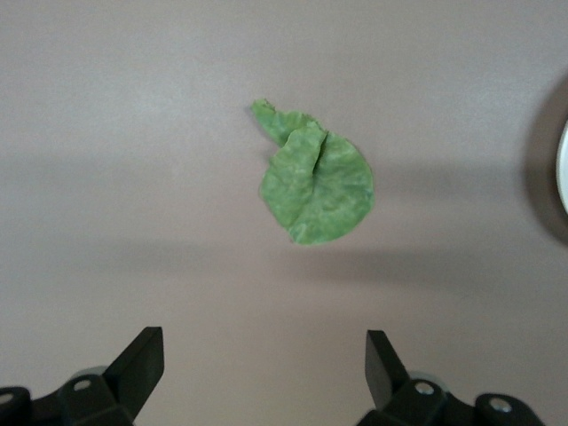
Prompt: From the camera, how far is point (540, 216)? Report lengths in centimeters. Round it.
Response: 32cm

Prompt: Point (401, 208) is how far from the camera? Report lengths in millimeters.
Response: 330mm

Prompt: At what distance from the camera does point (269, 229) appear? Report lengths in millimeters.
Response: 343mm

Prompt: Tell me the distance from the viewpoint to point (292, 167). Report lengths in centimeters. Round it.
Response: 32cm

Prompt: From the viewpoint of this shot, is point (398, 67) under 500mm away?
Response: yes

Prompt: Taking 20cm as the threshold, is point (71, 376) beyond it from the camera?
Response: yes

